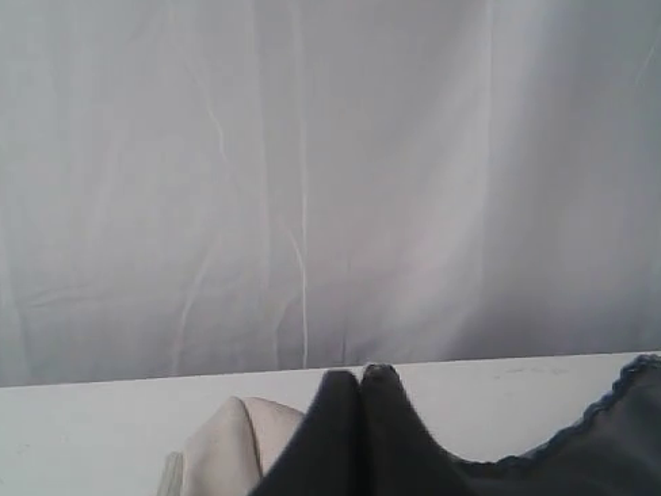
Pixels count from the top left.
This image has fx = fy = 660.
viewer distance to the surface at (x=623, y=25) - 73 centimetres
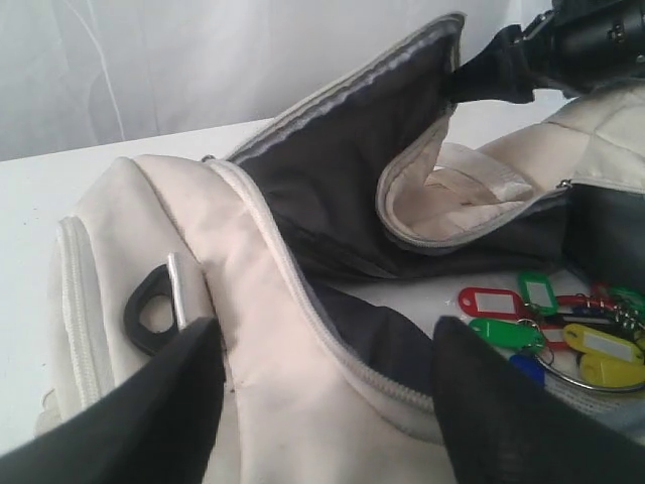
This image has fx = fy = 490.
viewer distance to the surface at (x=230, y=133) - 68 centimetres
